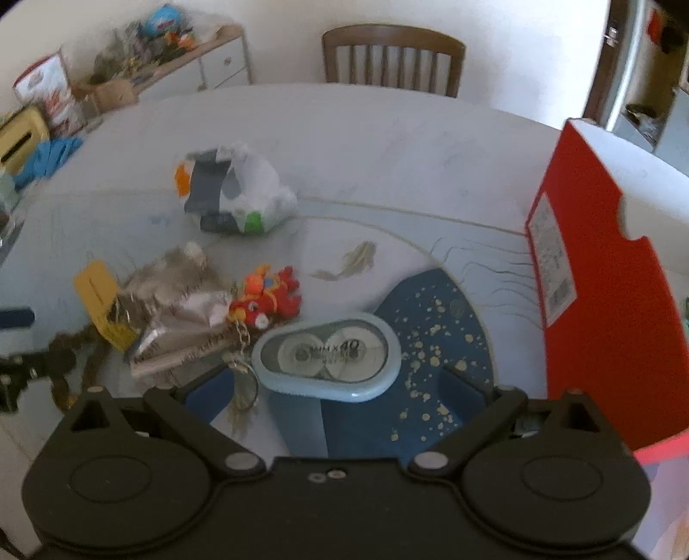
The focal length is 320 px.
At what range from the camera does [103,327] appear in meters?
0.165

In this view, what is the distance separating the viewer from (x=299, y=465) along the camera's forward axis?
5.6 centimetres

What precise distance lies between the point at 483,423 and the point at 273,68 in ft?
4.195

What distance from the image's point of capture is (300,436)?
0.159 meters

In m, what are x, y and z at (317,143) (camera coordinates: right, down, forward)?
(-0.021, -0.164, 0.321)

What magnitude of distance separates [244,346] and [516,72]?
1.196 metres

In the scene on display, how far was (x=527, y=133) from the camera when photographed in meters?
0.344

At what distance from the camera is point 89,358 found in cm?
17.1

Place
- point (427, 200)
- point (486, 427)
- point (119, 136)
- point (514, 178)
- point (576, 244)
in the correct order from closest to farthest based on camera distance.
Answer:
1. point (486, 427)
2. point (576, 244)
3. point (427, 200)
4. point (514, 178)
5. point (119, 136)

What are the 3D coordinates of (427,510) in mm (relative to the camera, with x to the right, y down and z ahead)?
(15, 36, 44)

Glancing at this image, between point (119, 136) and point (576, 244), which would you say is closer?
point (576, 244)

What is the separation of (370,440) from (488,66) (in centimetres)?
117.4

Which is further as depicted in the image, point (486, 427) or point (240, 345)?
point (240, 345)

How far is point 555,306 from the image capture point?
0.569ft

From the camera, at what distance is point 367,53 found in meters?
0.818

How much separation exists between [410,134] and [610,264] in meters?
0.277

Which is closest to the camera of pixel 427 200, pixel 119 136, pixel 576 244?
pixel 576 244

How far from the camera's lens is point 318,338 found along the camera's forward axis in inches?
7.01

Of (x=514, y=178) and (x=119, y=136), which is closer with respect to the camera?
(x=514, y=178)

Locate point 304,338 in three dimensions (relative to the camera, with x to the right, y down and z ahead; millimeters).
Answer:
(-18, 25, 178)

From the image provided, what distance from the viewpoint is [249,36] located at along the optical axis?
2.809ft

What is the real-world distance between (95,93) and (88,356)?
0.733m

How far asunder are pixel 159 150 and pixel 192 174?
0.187 m
